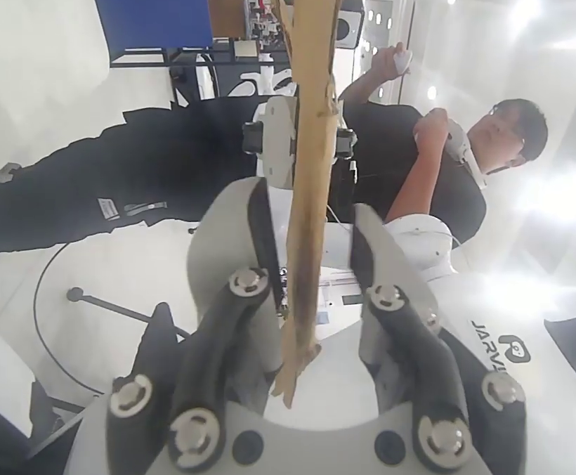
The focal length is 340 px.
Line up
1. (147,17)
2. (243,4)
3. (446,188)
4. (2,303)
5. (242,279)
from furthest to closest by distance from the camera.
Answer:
(2,303), (446,188), (243,4), (147,17), (242,279)

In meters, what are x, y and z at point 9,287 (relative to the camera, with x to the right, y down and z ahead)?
(-0.957, 0.172, 1.219)

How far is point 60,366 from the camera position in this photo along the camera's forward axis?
145.6cm

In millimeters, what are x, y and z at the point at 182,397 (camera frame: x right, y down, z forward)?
(-21, 32, 70)

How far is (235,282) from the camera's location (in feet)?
0.313

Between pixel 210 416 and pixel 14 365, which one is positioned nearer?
pixel 210 416

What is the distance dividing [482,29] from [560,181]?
9.576 feet

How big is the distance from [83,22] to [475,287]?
65.9 centimetres

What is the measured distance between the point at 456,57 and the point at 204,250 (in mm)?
7246

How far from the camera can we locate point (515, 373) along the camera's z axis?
321 millimetres

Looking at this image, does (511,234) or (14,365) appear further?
(511,234)

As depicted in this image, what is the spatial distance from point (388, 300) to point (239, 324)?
0.038m

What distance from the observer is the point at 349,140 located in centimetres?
25.0

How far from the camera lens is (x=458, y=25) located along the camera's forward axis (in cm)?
551.8

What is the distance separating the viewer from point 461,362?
77 mm

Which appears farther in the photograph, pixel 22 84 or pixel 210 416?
pixel 22 84

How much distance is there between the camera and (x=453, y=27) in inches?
220.47

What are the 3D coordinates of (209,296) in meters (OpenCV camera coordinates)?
(-0.023, 0.017, 0.102)

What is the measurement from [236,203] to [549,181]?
600.4 cm

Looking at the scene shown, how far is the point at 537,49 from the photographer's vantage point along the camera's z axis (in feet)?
14.638

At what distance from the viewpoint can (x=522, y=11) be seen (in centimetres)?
453.5

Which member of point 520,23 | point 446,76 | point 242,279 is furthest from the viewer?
point 446,76

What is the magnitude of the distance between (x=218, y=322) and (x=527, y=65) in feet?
21.332
